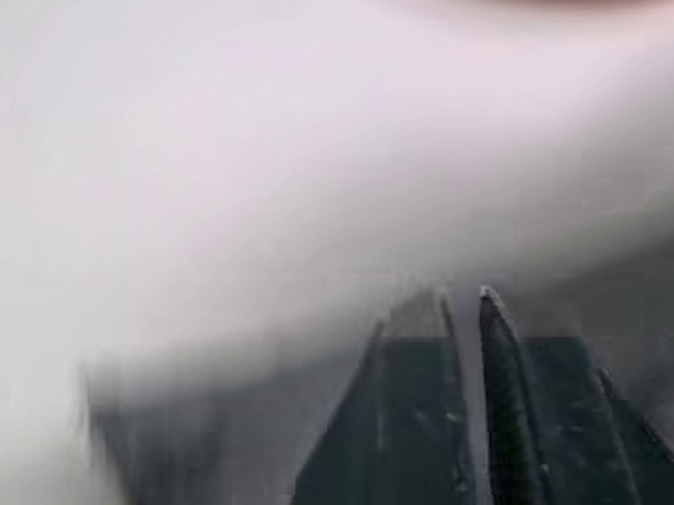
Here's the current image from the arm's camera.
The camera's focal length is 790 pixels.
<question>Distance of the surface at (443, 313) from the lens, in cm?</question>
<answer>8.6 cm</answer>
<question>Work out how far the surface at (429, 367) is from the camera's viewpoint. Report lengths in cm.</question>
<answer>7.5 cm</answer>
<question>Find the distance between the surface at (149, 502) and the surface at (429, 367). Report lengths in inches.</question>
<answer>4.5 in</answer>
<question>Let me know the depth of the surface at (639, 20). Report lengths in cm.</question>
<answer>30.6 cm</answer>
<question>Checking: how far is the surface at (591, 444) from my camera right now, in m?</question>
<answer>0.065 m</answer>
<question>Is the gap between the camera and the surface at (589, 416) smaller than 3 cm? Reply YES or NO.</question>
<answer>NO</answer>
